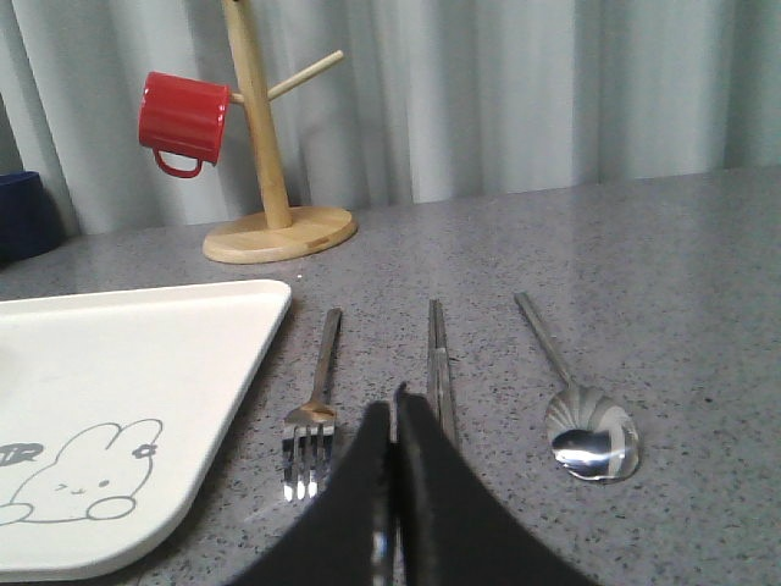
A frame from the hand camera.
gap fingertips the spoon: 167 mm.
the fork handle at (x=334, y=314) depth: 410 mm.
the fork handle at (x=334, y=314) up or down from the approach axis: Down.
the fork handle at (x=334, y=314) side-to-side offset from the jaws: Left 40 mm.
